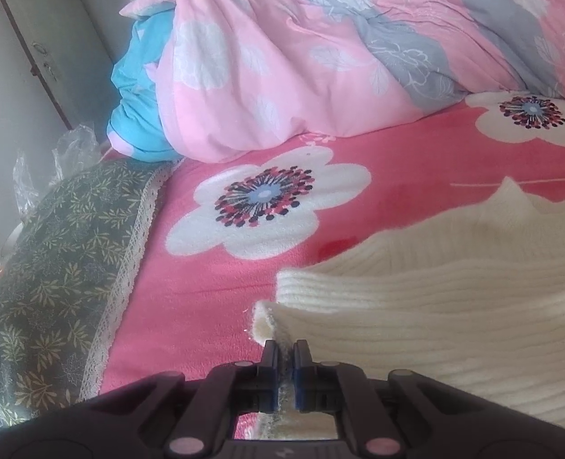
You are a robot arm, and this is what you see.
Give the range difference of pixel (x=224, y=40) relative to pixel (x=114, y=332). 8.1cm
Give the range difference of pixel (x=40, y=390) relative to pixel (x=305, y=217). -15.0cm
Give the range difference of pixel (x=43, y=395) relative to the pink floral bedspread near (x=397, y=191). -14.0cm
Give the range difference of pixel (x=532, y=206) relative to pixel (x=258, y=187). -19.7cm
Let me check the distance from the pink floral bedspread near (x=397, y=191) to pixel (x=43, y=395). 45.2cm
